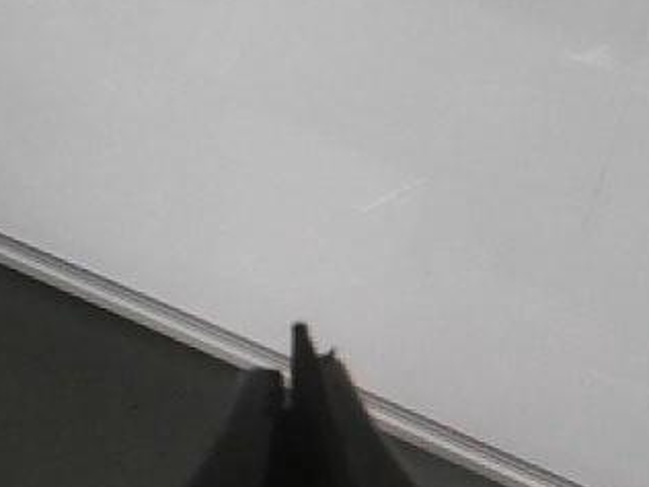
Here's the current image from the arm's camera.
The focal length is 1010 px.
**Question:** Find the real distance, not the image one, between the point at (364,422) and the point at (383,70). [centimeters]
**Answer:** 31.7 cm

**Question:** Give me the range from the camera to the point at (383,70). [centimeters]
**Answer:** 40.3 cm

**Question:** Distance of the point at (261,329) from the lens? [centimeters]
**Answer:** 49.2 cm

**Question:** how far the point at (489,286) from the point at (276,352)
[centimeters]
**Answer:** 11.6 cm

